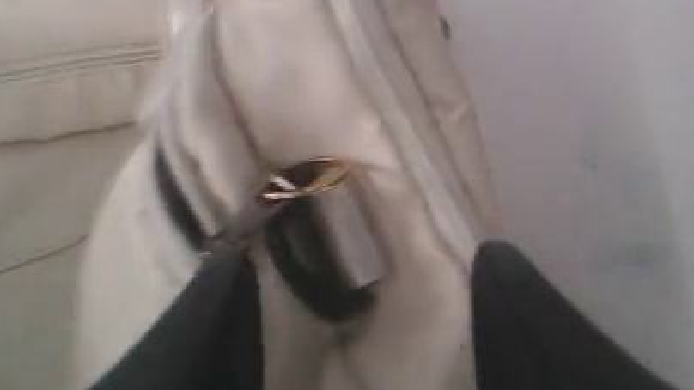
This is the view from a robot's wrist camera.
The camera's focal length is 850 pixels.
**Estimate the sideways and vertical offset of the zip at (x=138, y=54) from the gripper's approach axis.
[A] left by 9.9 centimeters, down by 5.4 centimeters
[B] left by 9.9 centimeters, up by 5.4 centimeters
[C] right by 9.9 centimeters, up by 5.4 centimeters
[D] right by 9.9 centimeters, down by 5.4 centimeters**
A

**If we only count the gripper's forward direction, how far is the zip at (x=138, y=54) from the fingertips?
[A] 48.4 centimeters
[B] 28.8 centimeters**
B

